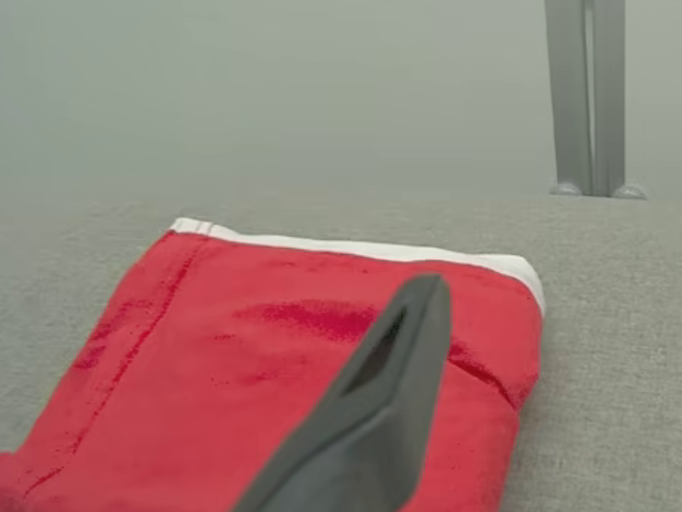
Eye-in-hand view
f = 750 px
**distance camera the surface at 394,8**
30.2 inches.

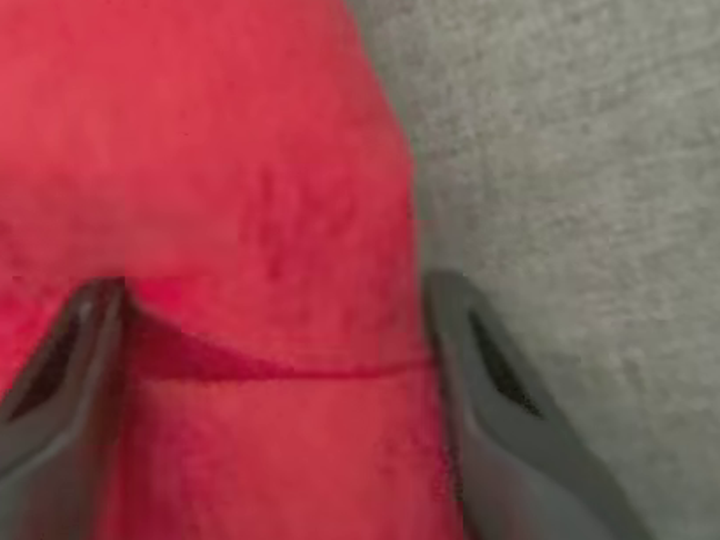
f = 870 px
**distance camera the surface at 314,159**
3.4 inches.

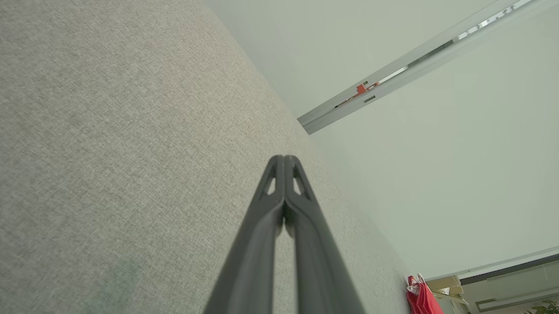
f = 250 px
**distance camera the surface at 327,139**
33.2 inches.

